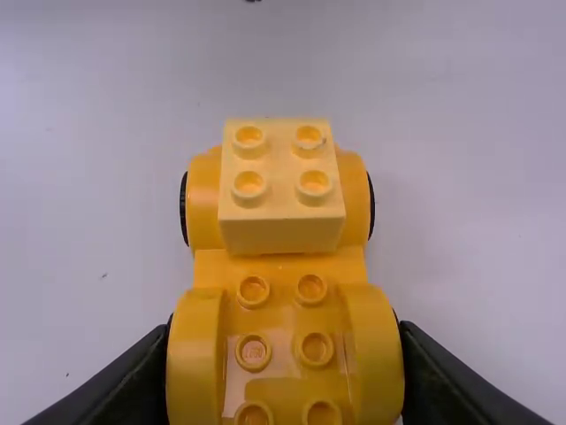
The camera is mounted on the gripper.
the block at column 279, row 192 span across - 3.1 cm.
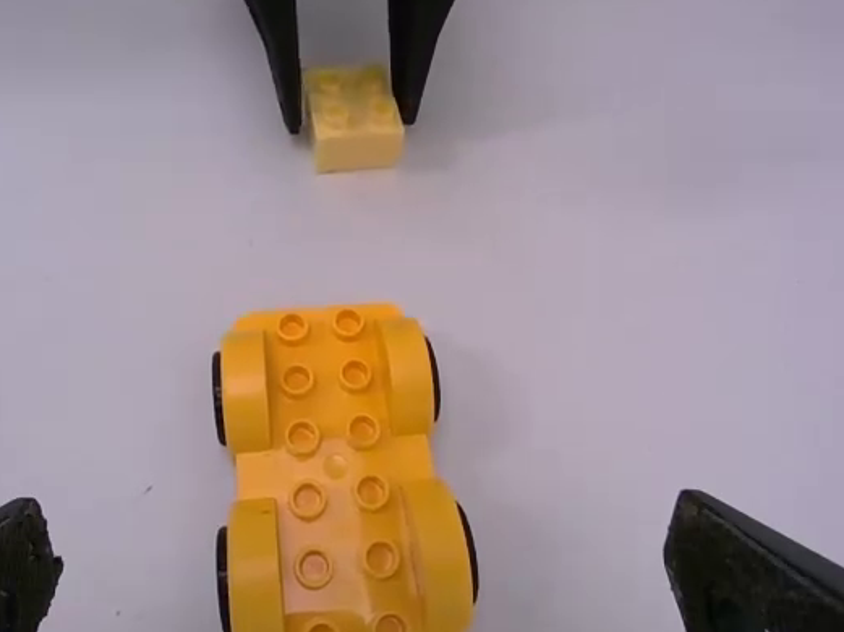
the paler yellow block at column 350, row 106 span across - 3.3 cm.
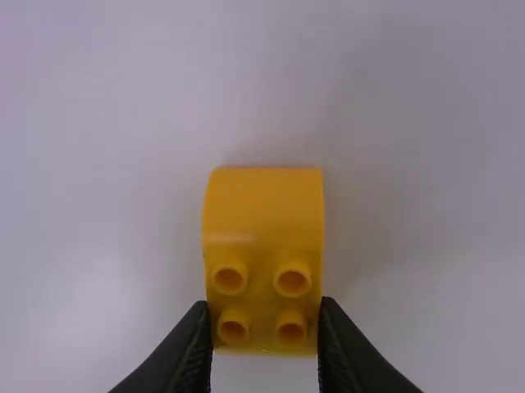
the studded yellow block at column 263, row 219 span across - 3.0 cm.
